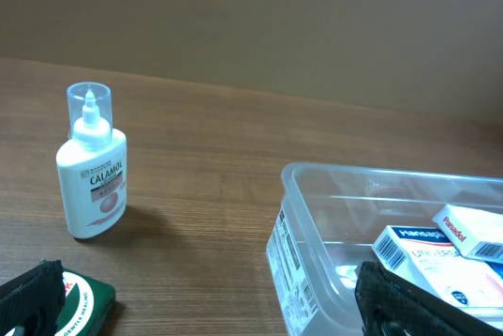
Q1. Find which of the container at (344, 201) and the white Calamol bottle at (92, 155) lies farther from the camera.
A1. the container

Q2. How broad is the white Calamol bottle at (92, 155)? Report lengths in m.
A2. approximately 0.055 m

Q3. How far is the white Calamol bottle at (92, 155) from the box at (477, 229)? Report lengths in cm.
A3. approximately 34.1 cm

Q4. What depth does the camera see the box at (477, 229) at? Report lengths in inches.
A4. approximately 10.8 in

